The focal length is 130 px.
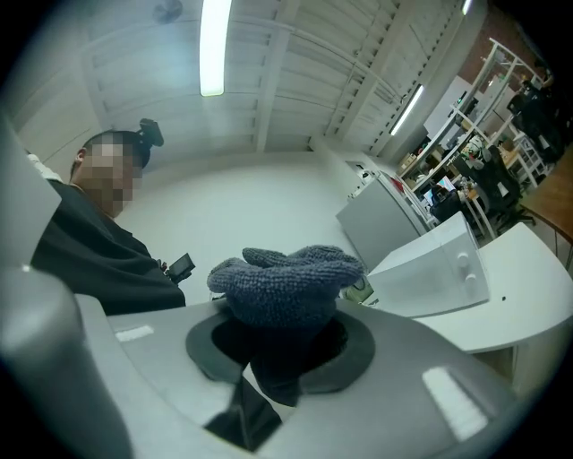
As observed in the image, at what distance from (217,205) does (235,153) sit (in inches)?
33.86

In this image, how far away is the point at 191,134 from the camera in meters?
1.110

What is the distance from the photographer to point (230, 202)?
1.131m

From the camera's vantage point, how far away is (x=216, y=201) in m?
1.099

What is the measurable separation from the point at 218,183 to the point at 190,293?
98.1 centimetres

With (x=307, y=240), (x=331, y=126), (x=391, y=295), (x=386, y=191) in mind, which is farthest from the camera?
(x=331, y=126)

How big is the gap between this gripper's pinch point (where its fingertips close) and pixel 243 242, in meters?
0.939

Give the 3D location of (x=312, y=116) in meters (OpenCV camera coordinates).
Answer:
(0.370, -1.530, 1.553)

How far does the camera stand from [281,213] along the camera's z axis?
1.197 m

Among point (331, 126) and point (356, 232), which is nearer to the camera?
point (356, 232)

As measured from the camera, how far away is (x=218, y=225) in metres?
1.002

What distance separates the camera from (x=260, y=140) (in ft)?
4.705

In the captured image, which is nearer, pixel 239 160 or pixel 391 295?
pixel 391 295

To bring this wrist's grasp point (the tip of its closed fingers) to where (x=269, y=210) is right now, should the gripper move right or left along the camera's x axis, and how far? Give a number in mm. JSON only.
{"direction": "left", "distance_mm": 136}

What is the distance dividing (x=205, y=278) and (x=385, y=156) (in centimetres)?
418.0

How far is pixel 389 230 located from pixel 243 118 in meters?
1.790

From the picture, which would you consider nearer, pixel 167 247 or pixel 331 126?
pixel 167 247

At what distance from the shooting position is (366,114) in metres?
1.782

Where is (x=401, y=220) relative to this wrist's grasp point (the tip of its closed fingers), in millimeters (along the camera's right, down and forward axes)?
(771, -92, 633)

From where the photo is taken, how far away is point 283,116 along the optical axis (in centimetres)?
142.3

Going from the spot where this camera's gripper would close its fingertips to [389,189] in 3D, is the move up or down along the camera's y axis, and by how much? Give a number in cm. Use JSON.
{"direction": "up", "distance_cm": 30.3}

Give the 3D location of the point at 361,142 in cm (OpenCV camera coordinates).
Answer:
(162.4, -181.5, 244.4)

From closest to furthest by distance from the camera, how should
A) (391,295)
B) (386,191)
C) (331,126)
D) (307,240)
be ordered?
1. (391,295)
2. (386,191)
3. (307,240)
4. (331,126)

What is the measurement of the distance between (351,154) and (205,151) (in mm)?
1984

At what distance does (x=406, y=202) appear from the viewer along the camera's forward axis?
691 millimetres

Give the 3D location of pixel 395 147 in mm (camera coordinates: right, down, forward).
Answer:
(2608, -1899, 2449)

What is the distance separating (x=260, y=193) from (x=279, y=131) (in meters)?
1.019
